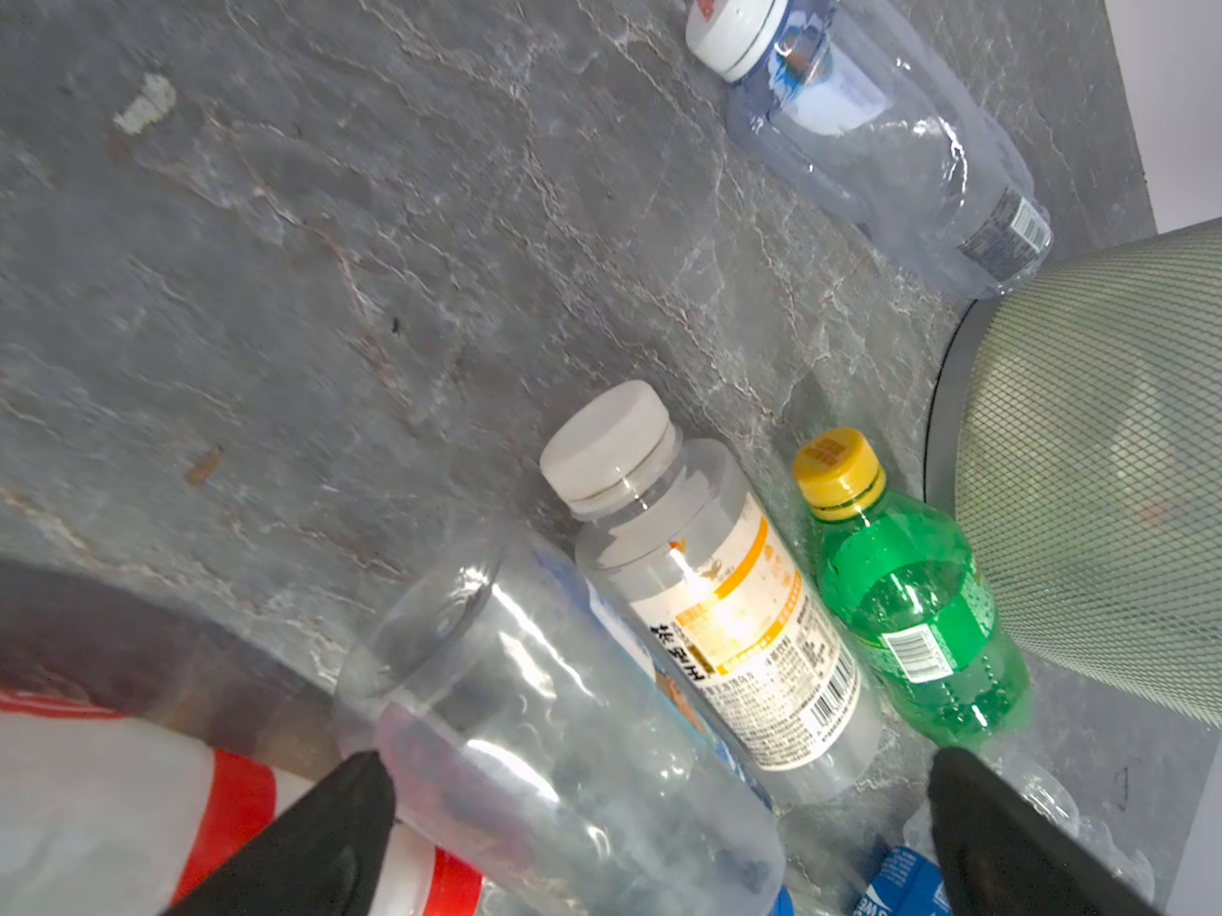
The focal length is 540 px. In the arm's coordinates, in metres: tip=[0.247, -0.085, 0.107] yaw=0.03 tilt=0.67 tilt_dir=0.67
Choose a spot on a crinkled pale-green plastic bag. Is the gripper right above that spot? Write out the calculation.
Crinkled pale-green plastic bag: at (1203, 503)
Spot straight below the gripper: (558, 703)
Gap right in the picture: about 0.233 m
Gap up in the picture: about 0.031 m
Picture right, in the arm's axes = (cos(yaw), sin(yaw)) = (cos(0.03), sin(0.03)) = (1.000, 0.030)
Picture up, in the arm's axes = (-sin(yaw), cos(yaw)) = (-0.030, 1.000)
Move = gap right * picture right + gap up * picture up = 0.233 * (1.000, 0.030) + 0.031 * (-0.030, 1.000) = (0.232, 0.038) m
New position = tip + move = (0.247, -0.085) + (0.232, 0.038) = (0.479, -0.047) m
Distance to move = sqrt(0.232^2 + 0.038^2) = 0.235 m
Lined up (within 0.02 m)? 0.235 >= 0.02, so no
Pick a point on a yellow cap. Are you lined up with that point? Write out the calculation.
Yellow cap: at (840, 472)
Spot straight below the gripper: (558, 703)
Gap right in the picture: about 0.117 m
Gap up in the picture: about 0.042 m
Picture right, in the arm's axes = (cos(yaw), sin(yaw)) = (cos(0.03), sin(0.03)) = (1.000, 0.030)
Picture up, in the arm's axes = (-sin(yaw), cos(yaw)) = (-0.030, 1.000)
Move = gap right * picture right + gap up * picture up = 0.117 * (1.000, 0.030) + 0.042 * (-0.030, 1.000) = (0.116, 0.046) m
New position = tip + move = (0.247, -0.085) + (0.116, 0.046) = (0.363, -0.039) m
Distance to move = sqrt(0.116^2 + 0.046^2) = 0.125 m
Lined up (within 0.02 m)? 0.125 >= 0.02, so no
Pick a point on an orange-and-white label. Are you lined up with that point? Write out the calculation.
Orange-and-white label: at (711, 609)
Spot straight below the gripper: (558, 703)
Gap right in the picture: about 0.049 m
Gap up in the picture: about 0.010 m
Picture right, in the arm's axes = (cos(yaw), sin(yaw)) = (cos(0.03), sin(0.03)) = (1.000, 0.030)
Picture up, in the arm's axes = (-sin(yaw), cos(yaw)) = (-0.030, 1.000)
Move = gap right * picture right + gap up * picture up = 0.049 * (1.000, 0.030) + 0.010 * (-0.030, 1.000) = (0.049, 0.011) m
New position = tip + move = (0.247, -0.085) + (0.049, 0.011) = (0.296, -0.074) m
Distance to move = sqrt(0.049^2 + 0.011^2) = 0.050 m
Lined up (within 0.02 m)? 0.050 >= 0.02, so no
